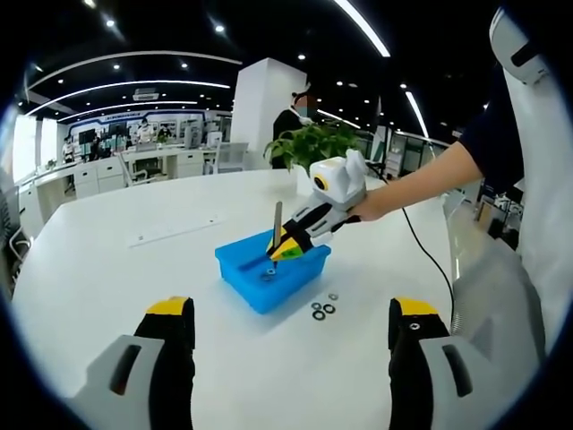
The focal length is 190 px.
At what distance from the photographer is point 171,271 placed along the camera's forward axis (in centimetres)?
27.8

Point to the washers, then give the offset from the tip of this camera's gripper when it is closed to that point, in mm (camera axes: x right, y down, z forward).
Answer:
(329,309), offset (56, 84, 143)

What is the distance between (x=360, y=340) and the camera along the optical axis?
0.202 m

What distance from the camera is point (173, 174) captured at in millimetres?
2354

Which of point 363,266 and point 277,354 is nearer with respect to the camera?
point 277,354

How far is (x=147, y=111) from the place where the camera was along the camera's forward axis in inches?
152.12

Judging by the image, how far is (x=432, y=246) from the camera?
1.563ft

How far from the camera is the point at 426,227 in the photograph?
62.4cm

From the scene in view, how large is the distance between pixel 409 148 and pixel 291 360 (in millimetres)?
5918

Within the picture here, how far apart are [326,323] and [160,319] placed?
226 mm

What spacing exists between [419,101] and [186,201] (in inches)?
192.92

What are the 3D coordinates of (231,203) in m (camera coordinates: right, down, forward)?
(-0.201, -0.040, 0.625)

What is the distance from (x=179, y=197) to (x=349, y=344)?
0.695 meters

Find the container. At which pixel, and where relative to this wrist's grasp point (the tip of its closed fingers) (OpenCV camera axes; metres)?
[269,288], offset (-0.030, 0.032, 0.108)

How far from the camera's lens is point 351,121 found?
15.776ft

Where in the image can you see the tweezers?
(277,219)

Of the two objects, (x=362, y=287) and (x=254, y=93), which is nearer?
(x=362, y=287)

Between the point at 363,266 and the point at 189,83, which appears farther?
the point at 189,83

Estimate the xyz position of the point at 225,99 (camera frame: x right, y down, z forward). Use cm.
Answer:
(-205.0, -364.7, 490.5)

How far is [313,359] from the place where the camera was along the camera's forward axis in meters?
0.177
